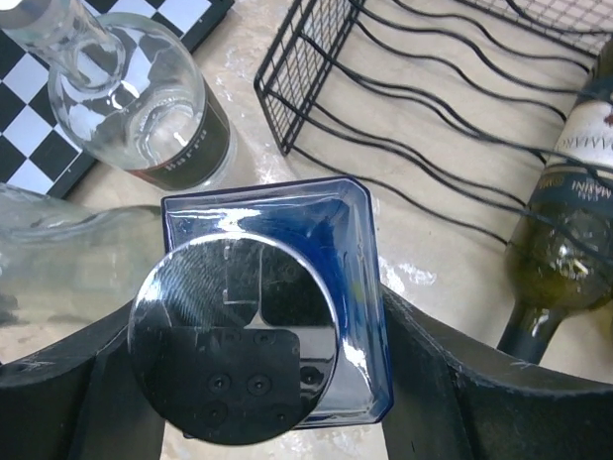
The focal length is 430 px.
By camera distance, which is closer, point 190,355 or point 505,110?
point 190,355

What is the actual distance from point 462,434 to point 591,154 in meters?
0.300

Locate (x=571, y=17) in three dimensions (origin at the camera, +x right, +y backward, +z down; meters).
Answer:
(0.229, -0.389, -0.184)

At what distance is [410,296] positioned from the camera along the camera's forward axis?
372 millimetres

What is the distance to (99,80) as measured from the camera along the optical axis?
0.211m

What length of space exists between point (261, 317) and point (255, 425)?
23 mm

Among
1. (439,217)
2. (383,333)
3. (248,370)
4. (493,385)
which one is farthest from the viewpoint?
(439,217)

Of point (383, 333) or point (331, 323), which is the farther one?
point (383, 333)

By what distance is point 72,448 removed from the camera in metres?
0.068

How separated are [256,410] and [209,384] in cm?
1.1

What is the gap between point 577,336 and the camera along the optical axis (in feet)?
1.198

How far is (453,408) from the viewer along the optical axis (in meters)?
0.076

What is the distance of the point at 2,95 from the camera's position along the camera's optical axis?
37.7 cm

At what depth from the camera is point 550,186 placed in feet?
1.037

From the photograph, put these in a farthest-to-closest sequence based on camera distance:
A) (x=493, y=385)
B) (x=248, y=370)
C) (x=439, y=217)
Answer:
(x=439, y=217) > (x=248, y=370) > (x=493, y=385)

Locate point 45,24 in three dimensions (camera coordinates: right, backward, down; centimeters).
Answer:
(-10.4, -16.3, -8.2)

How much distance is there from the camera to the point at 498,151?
381 mm

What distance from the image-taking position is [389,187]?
0.367 meters

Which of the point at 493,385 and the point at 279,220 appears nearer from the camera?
the point at 493,385

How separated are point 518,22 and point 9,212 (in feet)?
1.399

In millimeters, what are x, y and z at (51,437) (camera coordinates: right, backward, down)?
(-39, -62, 32)

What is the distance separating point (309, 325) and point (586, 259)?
0.278 m

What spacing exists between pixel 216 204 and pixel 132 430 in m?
0.057
